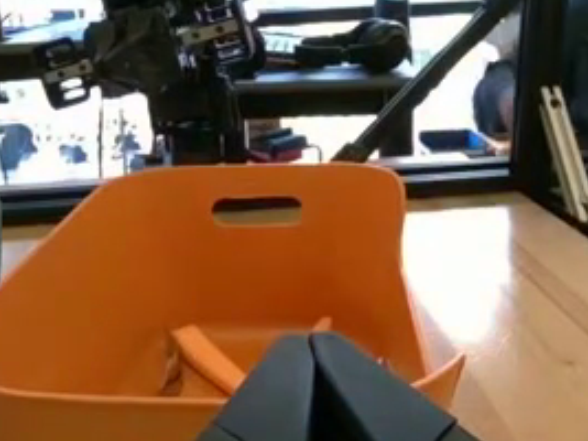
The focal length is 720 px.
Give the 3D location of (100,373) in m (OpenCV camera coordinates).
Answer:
(-0.110, 0.086, 0.393)

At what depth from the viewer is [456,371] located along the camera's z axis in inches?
9.48

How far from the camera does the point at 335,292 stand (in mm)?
479

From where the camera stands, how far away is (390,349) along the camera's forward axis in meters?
0.424

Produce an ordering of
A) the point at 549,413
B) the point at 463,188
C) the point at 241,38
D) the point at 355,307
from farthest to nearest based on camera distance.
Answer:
the point at 463,188 > the point at 241,38 > the point at 355,307 > the point at 549,413

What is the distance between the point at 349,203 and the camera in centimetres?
46.5

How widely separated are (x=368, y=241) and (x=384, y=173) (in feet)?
0.149

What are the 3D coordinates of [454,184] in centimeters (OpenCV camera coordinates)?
(17.4, -3.9, 79.7)

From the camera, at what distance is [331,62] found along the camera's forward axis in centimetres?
125.0

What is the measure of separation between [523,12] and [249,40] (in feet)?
1.033

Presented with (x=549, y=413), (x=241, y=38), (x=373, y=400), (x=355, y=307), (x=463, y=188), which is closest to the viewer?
(x=373, y=400)

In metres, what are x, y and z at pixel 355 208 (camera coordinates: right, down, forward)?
(0.039, -0.008, 0.464)

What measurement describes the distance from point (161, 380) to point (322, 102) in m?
0.793

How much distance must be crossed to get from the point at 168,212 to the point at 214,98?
0.279 m

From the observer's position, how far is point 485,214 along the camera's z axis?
2.413 ft

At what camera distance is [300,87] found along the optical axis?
115.3cm

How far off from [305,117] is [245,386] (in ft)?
3.697

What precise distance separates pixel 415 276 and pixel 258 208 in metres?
0.175

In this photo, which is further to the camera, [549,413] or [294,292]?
[294,292]

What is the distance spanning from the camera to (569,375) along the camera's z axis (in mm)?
451

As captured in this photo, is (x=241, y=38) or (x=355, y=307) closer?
(x=355, y=307)

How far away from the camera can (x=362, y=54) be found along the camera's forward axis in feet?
4.055

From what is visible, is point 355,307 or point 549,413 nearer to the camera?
point 549,413
